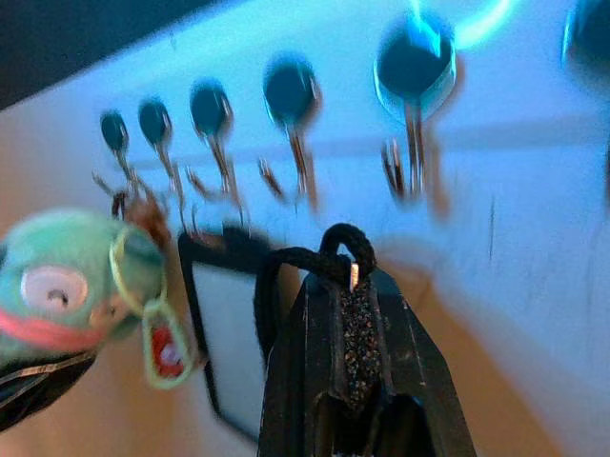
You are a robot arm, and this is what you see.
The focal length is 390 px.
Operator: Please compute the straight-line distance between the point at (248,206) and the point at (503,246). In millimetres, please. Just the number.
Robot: 90
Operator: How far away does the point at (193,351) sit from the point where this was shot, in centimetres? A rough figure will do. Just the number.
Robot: 19
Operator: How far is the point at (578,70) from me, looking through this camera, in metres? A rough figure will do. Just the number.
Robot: 0.08
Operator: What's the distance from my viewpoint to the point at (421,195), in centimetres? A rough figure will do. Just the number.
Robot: 10
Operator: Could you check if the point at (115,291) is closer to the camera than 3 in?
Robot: no
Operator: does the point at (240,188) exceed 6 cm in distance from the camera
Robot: yes
